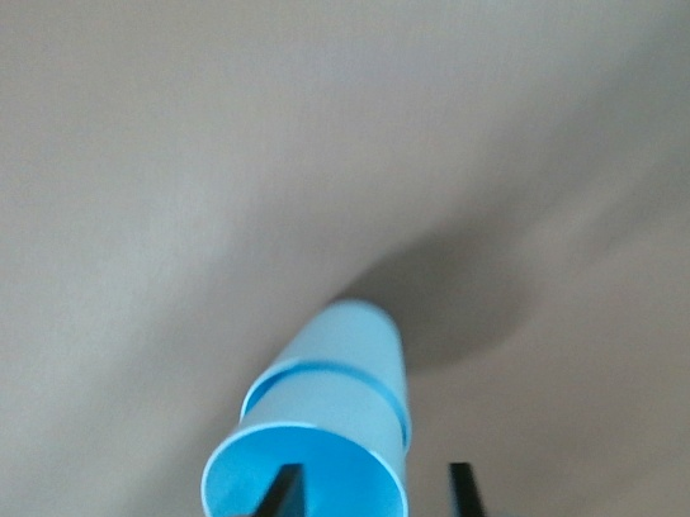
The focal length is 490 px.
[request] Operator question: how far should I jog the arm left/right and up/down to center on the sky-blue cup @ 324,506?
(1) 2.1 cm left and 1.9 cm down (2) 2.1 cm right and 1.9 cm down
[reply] 1
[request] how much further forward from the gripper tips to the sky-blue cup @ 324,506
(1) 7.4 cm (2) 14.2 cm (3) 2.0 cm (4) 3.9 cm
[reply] 3
